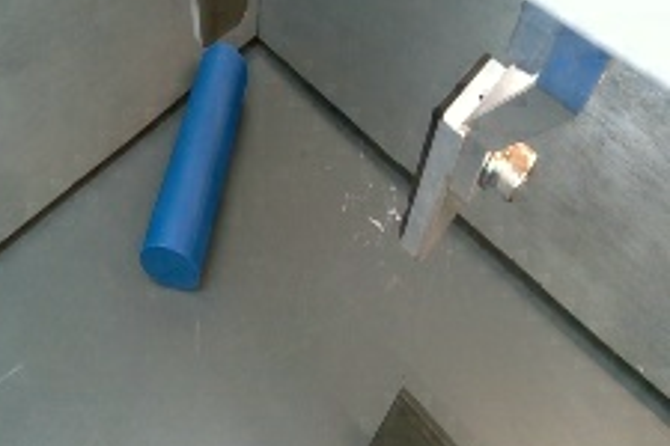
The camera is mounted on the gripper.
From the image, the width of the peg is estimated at 1.6 inches.
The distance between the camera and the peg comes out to 12.6 inches.
